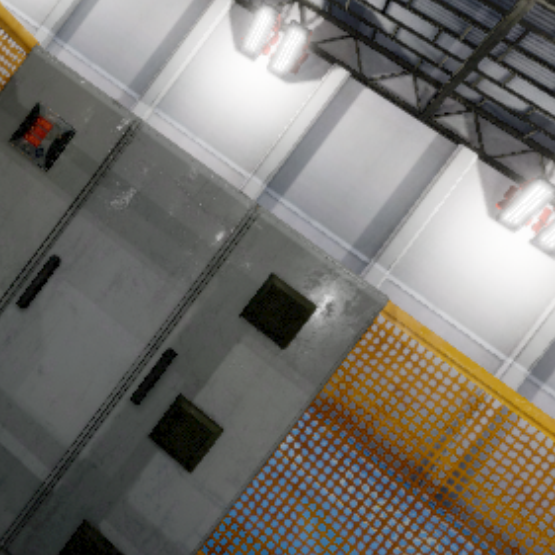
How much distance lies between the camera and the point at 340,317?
2.91 m

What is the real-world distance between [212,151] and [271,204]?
2.29 metres

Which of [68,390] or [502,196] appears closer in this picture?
[68,390]

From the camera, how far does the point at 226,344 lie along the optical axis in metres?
2.90

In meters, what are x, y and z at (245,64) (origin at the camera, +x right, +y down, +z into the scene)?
(-0.97, -6.23, 17.97)

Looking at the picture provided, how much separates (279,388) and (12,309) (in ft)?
4.25

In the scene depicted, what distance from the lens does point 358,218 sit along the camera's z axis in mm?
17985

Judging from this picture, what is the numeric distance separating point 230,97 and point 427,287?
7.48 meters

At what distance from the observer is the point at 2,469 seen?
287 centimetres

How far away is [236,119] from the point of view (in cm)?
1795

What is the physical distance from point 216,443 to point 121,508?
1.72 ft

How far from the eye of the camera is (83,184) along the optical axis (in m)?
2.89

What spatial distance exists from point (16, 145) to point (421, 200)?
15.8 meters

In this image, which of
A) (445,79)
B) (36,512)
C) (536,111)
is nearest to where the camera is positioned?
(36,512)

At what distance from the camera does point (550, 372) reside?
711 inches

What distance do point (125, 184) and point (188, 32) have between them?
1643 centimetres

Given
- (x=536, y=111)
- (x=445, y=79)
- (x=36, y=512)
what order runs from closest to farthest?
1. (x=36, y=512)
2. (x=536, y=111)
3. (x=445, y=79)

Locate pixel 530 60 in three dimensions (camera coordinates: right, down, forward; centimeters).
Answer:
(527, -477, 1455)

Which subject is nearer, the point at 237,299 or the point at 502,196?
the point at 237,299

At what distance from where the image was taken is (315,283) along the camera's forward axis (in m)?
2.91

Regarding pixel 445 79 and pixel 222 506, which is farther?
pixel 445 79

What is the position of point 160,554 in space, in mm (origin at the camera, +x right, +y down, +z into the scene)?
(-539, 1205, 2887)

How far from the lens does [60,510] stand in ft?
9.45
